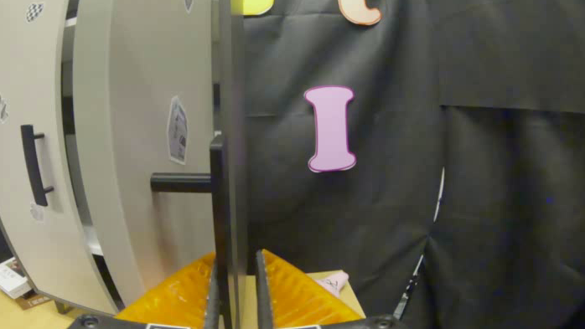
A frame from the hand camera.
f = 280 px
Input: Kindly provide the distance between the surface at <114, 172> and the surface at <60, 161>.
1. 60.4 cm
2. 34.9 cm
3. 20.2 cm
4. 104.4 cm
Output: 2
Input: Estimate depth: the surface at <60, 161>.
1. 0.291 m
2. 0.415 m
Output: 1
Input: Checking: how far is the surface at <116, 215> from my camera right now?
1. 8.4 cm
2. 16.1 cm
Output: 1
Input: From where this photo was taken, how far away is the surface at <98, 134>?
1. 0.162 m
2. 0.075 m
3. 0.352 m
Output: 2
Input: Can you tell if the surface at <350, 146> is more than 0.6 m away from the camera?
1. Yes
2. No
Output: 1
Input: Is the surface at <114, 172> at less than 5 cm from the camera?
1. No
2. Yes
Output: 1
